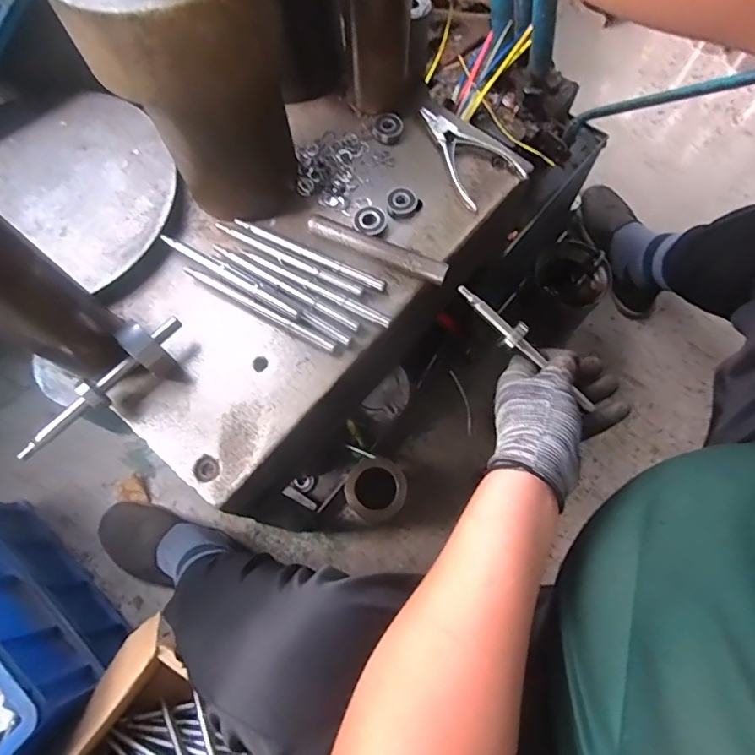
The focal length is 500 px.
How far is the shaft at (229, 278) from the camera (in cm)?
47.0
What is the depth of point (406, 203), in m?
0.495
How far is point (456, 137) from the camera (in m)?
0.513
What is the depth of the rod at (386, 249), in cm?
47.7
